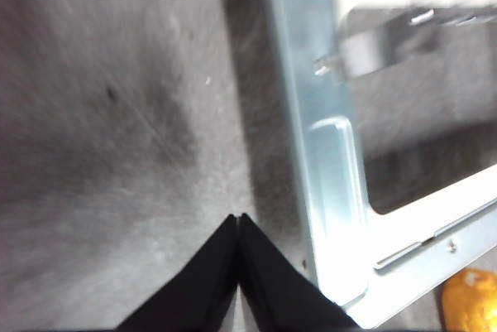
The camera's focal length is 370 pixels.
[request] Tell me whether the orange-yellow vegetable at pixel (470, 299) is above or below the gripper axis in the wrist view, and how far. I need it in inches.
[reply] 4.1 inches down.
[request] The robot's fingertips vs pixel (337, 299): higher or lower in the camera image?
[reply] Higher.
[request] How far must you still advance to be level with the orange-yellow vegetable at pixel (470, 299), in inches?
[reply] 3.0 inches.
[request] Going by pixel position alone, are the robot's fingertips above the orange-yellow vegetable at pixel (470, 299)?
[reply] Yes.
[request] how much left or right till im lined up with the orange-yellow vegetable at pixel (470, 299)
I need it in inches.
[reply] 5.6 inches to the right.
